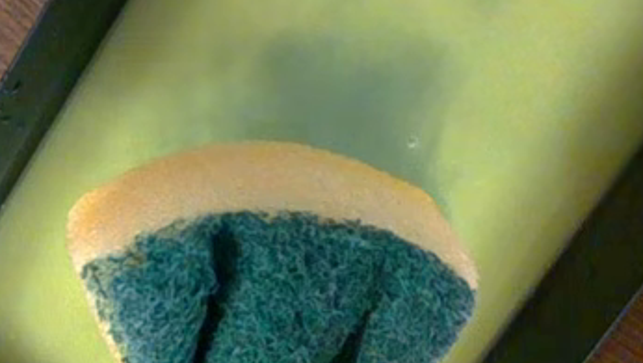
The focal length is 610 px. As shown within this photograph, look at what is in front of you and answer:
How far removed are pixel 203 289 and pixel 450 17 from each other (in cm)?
17.1

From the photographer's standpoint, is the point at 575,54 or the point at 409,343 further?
the point at 575,54

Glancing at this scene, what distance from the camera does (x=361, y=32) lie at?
0.700 ft

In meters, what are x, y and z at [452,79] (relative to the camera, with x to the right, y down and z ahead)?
(0.044, -0.035, 0.217)

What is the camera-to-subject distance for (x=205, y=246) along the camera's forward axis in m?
0.069

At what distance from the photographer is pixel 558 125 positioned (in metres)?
0.221

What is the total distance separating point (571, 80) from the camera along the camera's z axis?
0.726ft

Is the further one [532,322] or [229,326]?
[532,322]

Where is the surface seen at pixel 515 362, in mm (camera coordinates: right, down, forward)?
(64, 60, 206)

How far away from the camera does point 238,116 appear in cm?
21.0

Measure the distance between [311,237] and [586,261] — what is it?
0.541 ft

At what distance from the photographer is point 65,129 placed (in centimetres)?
20.3

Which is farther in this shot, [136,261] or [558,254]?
[558,254]

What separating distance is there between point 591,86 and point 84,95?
0.175 meters

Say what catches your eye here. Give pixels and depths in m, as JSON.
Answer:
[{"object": "black tray", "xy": [2, 114], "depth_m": 0.177}]

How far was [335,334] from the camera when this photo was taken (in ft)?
0.244

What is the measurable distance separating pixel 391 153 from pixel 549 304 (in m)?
0.073

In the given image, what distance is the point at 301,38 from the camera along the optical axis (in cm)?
21.1
